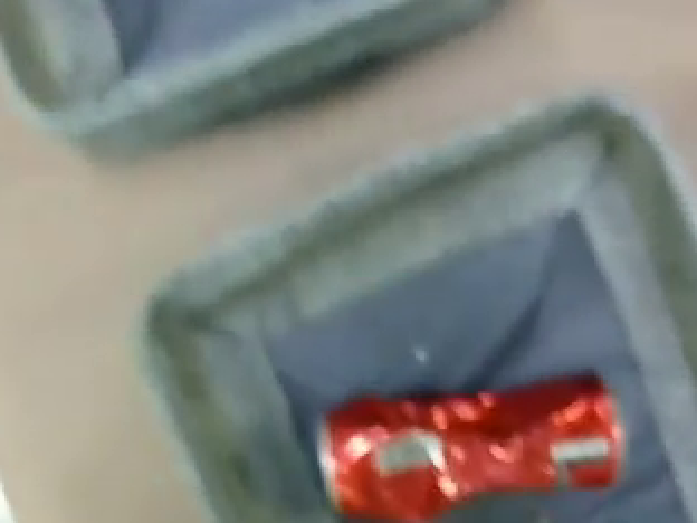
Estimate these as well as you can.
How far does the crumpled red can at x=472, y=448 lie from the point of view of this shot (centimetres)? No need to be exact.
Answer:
Approximately 33 centimetres.
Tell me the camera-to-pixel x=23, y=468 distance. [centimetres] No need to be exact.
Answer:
Maybe 40 centimetres.
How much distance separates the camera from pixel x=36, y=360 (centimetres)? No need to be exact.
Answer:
Close to 40 centimetres.
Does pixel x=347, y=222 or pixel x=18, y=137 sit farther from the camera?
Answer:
Pixel x=18, y=137.
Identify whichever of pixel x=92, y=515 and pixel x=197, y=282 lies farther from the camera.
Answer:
Pixel x=92, y=515, it's more distant.
